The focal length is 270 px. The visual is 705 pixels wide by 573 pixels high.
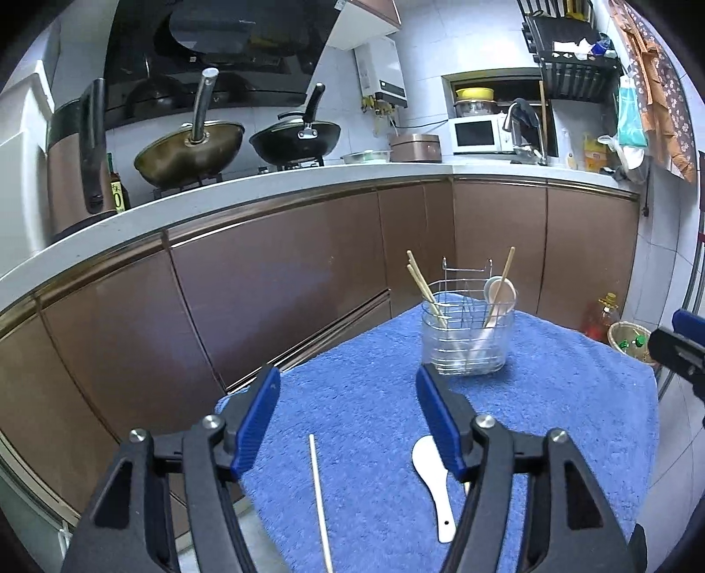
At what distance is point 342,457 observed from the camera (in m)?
0.29

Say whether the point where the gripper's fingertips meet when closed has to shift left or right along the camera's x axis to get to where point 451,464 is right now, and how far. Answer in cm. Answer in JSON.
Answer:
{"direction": "right", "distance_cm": 3.2}

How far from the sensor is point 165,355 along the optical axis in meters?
0.38

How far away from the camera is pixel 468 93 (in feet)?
3.99

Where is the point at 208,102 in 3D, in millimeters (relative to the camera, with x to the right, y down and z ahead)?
(-264, -363, 356)

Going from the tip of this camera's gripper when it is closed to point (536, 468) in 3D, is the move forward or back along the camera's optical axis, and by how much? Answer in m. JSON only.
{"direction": "back", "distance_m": 0.073}

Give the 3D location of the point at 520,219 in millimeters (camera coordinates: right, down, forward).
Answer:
(736, -328, 955)

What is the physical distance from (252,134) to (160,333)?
93.5 cm

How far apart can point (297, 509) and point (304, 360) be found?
0.39 m

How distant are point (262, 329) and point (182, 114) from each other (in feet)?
2.91

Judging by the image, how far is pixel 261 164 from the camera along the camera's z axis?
1010mm

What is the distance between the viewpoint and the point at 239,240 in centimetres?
45.1

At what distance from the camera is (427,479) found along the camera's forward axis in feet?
0.77

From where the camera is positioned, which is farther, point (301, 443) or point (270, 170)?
point (270, 170)

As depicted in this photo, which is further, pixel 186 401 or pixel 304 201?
pixel 304 201

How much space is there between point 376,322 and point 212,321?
49.6 centimetres

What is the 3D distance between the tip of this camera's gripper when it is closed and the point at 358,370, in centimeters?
32.8

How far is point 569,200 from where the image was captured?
0.76 metres

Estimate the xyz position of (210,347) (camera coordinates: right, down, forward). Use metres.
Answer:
(-0.253, 0.094, 0.441)

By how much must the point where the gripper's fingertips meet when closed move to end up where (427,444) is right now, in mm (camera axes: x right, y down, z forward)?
(92, 139, 143)

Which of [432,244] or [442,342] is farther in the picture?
[432,244]

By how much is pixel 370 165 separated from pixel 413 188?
254mm

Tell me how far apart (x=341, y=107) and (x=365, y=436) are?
60.66 inches

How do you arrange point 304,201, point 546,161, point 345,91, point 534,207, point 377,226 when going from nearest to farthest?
point 304,201
point 377,226
point 534,207
point 546,161
point 345,91

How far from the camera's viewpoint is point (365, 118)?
1.38 meters

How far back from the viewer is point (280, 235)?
1.686 ft

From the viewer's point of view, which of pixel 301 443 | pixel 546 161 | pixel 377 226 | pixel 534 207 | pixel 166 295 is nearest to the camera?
pixel 301 443
